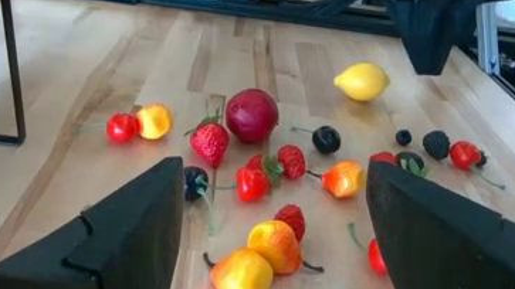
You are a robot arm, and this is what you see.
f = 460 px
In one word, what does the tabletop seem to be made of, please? Wood
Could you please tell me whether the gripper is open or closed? The gripper is open.
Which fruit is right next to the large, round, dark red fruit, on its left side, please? A strawberry
My fingers vs the yellow lemon at column 362, row 82: how far apart, left to right in inches? A rough figure will do. Return JSON. Positive means left. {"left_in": -5}
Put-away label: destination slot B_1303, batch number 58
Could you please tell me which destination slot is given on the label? The destination slot is B_1303.
